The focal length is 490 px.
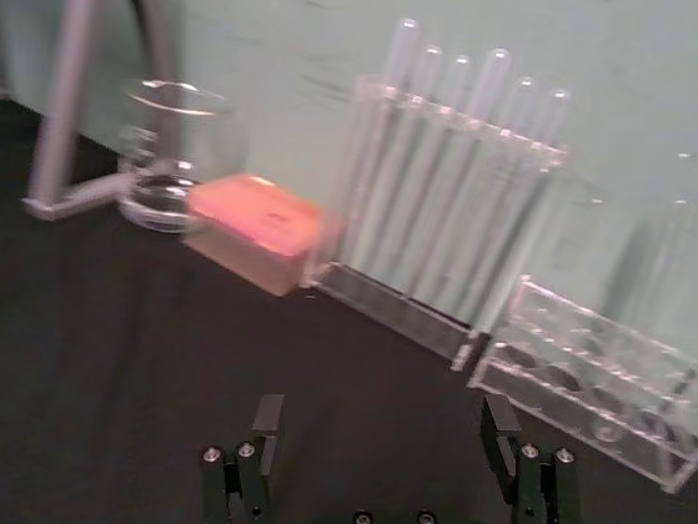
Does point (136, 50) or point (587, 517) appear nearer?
point (587, 517)

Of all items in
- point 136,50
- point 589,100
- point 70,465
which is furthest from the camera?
point 136,50

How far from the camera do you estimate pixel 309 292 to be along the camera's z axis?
43.5 centimetres

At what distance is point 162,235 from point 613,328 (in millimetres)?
399

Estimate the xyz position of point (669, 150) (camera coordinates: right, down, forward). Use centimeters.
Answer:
(22.8, -7.9, 33.8)

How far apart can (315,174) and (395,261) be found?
11.4 cm

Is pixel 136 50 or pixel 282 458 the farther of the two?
pixel 136 50

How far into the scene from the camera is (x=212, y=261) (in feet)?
1.440

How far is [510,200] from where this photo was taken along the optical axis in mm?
402

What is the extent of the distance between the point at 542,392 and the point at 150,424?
0.281m

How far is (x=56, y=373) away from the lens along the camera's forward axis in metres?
0.295

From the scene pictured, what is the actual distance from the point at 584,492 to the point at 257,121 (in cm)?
41.4

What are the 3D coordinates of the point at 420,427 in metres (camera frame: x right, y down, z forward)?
(0.048, 0.111, 0.331)

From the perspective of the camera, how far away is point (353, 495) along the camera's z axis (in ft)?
0.904

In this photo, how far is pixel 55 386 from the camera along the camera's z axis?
28.8 centimetres

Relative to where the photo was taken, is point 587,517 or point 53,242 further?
point 53,242

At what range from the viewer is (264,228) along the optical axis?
407 mm

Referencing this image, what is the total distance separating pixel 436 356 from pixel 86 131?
0.490 metres

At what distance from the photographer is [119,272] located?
1.281 feet

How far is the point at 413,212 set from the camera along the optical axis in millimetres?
441

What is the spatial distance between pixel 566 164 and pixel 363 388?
22.7 centimetres

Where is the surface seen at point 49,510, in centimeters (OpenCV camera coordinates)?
(-13.9, 11.6, 23.3)

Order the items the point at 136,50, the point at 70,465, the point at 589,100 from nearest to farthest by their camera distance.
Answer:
the point at 70,465 → the point at 589,100 → the point at 136,50
